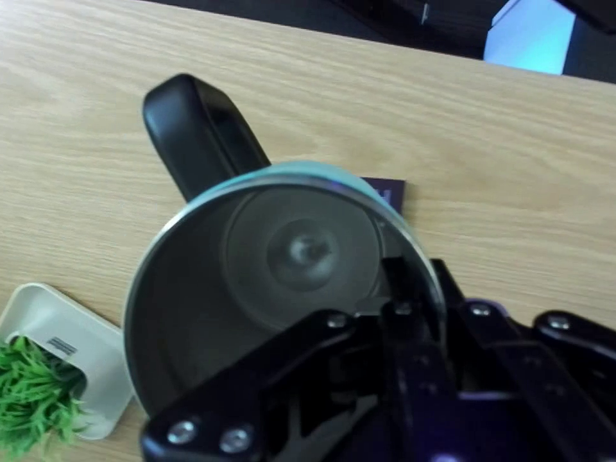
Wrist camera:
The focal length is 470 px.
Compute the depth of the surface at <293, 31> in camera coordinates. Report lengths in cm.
Somewhere near 38.8 cm.

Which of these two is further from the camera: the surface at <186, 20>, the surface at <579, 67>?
The surface at <579, 67> is further.

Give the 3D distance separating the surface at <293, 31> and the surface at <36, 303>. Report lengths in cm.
The distance is about 34.0 cm.

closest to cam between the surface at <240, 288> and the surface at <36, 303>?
It looks like the surface at <240, 288> is nearer.

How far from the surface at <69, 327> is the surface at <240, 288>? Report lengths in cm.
31.7 cm or so.

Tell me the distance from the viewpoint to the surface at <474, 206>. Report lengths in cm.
Looks like 39.6 cm.

